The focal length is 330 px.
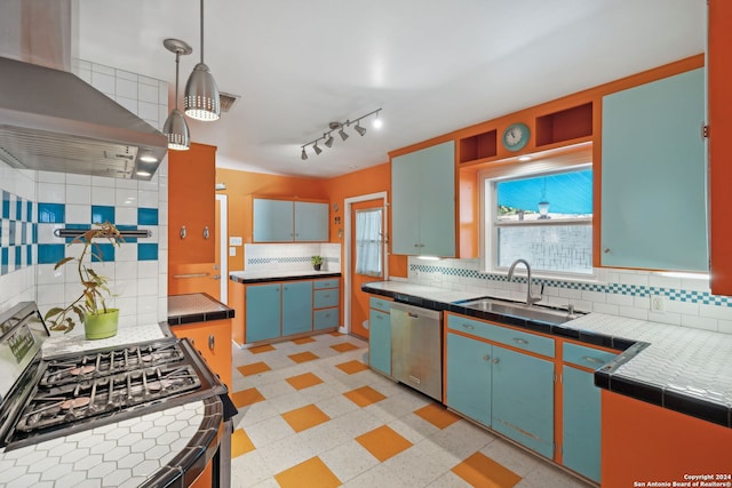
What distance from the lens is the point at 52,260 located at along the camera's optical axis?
1.78 m

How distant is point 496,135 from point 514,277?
1.21 m

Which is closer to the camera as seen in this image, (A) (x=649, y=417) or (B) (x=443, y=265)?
(A) (x=649, y=417)

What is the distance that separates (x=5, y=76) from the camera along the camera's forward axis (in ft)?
3.16

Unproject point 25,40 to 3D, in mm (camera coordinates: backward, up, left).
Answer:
(-1119, 692, 1157)

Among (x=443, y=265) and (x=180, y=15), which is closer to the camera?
(x=180, y=15)

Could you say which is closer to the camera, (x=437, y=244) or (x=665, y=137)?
(x=665, y=137)

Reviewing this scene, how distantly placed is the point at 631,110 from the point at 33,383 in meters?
3.14

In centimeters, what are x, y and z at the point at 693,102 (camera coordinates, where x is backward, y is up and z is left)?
(-172, 74, -172)

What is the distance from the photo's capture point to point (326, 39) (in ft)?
5.51

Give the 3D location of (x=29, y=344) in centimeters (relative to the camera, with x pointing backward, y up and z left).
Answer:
(-131, -40, 134)

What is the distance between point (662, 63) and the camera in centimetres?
184

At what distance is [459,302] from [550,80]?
1699 millimetres

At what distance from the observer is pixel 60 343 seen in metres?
1.63

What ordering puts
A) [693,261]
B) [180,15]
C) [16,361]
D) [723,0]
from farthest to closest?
[693,261] > [180,15] > [16,361] > [723,0]

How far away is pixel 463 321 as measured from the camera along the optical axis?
102 inches

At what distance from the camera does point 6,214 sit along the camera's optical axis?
4.37 ft

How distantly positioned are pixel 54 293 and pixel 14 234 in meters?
0.51

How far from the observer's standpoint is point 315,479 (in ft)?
6.47

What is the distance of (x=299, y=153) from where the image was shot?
3855 millimetres

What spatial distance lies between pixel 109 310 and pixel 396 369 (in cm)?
238

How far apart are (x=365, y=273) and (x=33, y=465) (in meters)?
3.96

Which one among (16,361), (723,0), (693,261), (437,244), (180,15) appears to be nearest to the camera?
(723,0)
